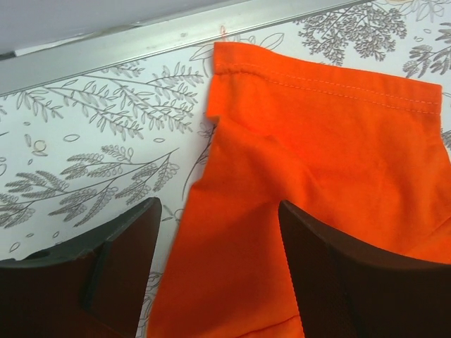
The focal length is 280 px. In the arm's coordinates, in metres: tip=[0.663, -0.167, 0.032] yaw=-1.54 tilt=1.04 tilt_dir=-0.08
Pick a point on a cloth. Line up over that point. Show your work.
Cloth: pixel (342, 142)
Going straight down, the gripper lands at: (215, 205)
Error right in the image: about 0.079 m
Error up in the image: about 0.040 m
Image right, in the arm's axes = (cos(yaw), sin(yaw)) = (cos(-1.54), sin(-1.54)) = (0.031, -1.000)
Image up, in the arm's axes = (-sin(yaw), cos(yaw)) = (1.000, 0.031)
Move = error right * image right + error up * image up = 0.079 * (0.031, -1.000) + 0.040 * (1.000, 0.031) = (0.042, -0.078) m
Goal = tip + move = (0.663, -0.167) + (0.042, -0.078) = (0.705, -0.245) m
Distance to move = sqrt(0.042^2 + (-0.078)^2) = 0.089 m
Lined up before moving (within 0.02 m)? 0.089 >= 0.02, so no
